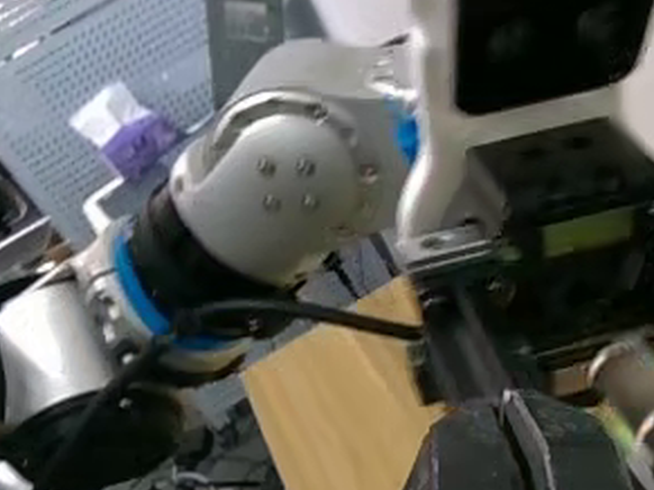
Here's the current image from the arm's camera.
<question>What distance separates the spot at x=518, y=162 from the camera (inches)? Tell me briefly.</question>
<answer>Relative to the camera, the spot at x=518, y=162 sits at a depth of 7.1 inches.</answer>
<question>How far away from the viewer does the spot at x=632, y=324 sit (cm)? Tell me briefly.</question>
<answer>The spot at x=632, y=324 appears at a camera distance of 18.8 centimetres.</answer>
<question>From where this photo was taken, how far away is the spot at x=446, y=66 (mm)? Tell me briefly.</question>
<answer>Along the camera's viewing axis, the spot at x=446, y=66 is 168 millimetres out.</answer>
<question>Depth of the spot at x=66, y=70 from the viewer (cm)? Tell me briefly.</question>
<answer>The spot at x=66, y=70 sits 132.7 centimetres from the camera.</answer>
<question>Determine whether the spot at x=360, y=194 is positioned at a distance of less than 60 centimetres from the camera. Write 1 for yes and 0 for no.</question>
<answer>1</answer>
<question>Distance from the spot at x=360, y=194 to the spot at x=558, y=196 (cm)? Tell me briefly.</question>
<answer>The 3D distance between the spot at x=558, y=196 and the spot at x=360, y=194 comes to 12.4 centimetres.</answer>
